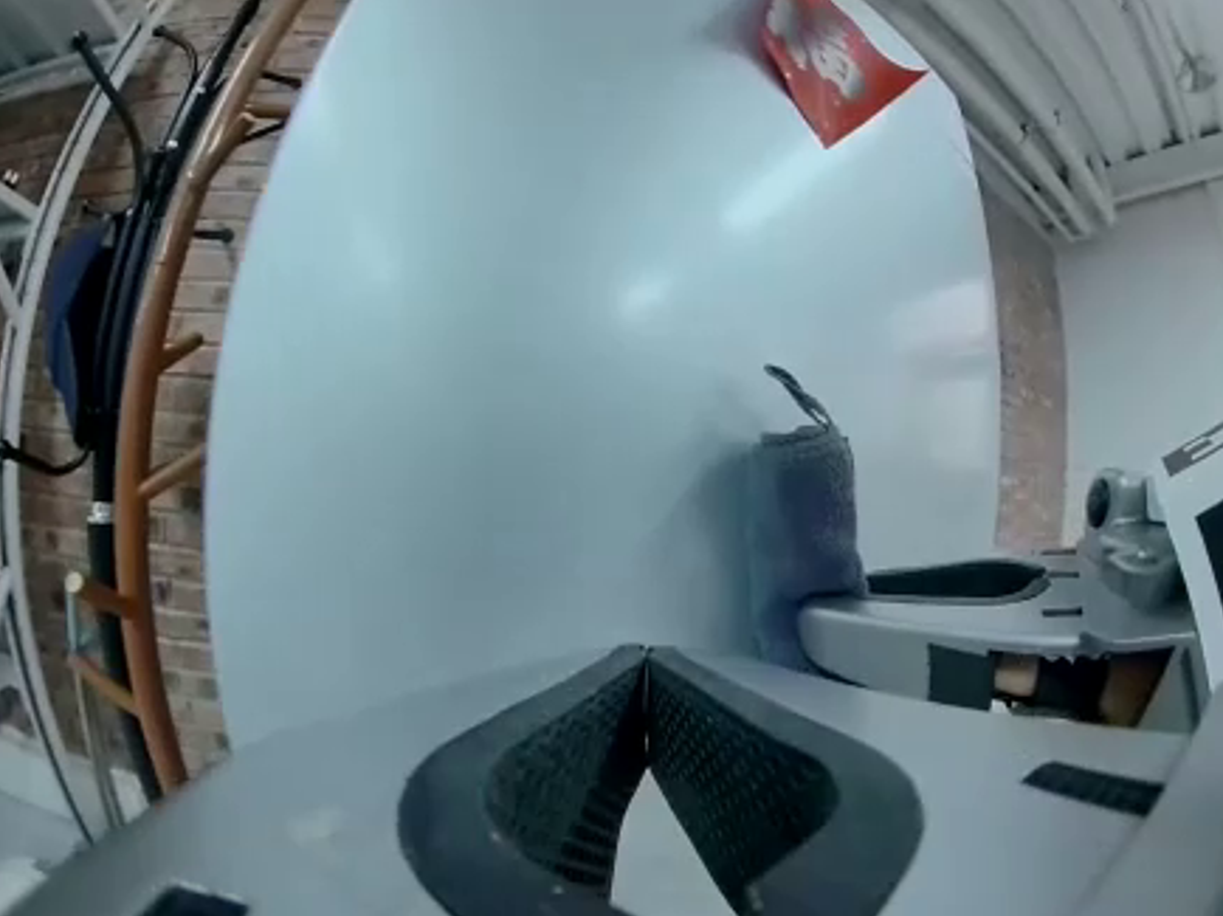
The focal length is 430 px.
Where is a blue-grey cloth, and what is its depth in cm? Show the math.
Location: (801, 474)
Endpoints: (746, 520), (856, 514)
Apparent size = √((856 - 746)² + (520 - 514)²) = 110 px
True size ≈ 4.2 cm
Distance from the camera = focal length · true size / apparent size = 430 · 4.2 / 110 = 16.4 cm
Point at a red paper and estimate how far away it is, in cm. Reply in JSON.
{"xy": [838, 80], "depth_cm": 21.5}
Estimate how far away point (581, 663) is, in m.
0.160
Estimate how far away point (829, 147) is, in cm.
21.6
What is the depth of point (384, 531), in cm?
13.2
